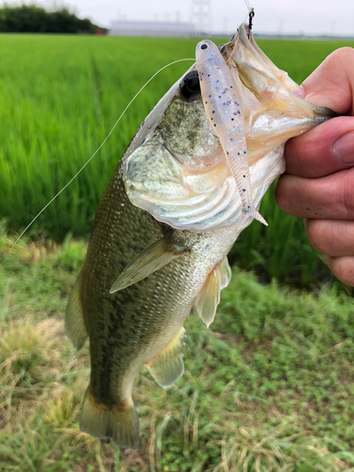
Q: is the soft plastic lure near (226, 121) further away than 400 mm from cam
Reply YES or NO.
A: NO.
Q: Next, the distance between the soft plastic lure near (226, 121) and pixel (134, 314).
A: approx 143 mm
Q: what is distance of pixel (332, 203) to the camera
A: Maybe 283 mm.
